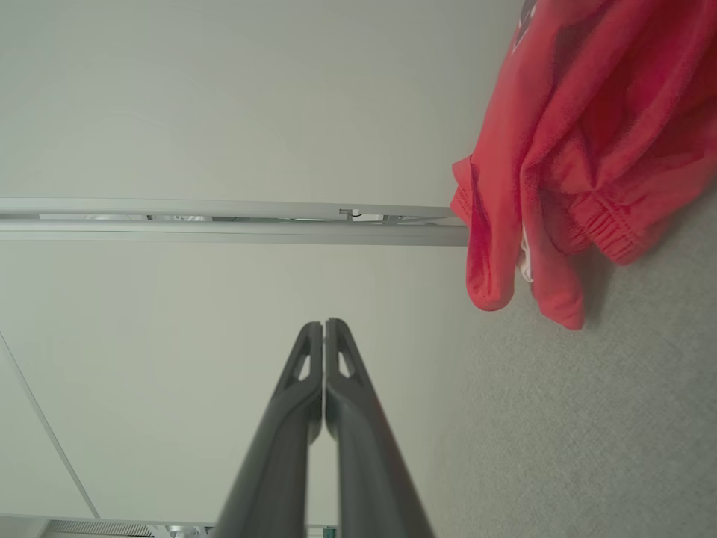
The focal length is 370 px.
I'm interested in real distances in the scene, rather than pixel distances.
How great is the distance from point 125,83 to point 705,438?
74.4cm

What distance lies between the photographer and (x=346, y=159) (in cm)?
62.8

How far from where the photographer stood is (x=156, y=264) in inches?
27.33

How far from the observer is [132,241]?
0.673m

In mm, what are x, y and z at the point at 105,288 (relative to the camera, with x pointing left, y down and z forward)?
(521, 37, 709)

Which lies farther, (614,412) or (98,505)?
(98,505)

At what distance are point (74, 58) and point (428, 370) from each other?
0.850 m

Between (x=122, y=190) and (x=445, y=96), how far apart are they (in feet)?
1.865

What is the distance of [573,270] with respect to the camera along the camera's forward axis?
21.1 cm

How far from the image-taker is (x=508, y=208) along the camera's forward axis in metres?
0.197

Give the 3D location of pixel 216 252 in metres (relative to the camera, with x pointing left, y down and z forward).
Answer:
(0.274, -0.032, 0.690)

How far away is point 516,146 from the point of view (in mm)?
181

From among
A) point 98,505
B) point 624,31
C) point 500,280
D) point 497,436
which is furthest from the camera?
point 98,505

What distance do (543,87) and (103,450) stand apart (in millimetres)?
1210

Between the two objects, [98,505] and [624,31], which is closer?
[624,31]

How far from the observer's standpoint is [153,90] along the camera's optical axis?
1.866 ft

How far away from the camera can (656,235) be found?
173mm

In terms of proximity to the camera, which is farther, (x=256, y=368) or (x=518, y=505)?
(x=256, y=368)

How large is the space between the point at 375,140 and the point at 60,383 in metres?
0.913

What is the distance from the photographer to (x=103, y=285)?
2.314ft

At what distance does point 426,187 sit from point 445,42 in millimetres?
206

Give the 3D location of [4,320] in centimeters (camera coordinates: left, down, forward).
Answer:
(78.7, 11.0, 72.4)

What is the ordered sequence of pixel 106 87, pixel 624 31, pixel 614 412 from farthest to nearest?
pixel 106 87
pixel 614 412
pixel 624 31
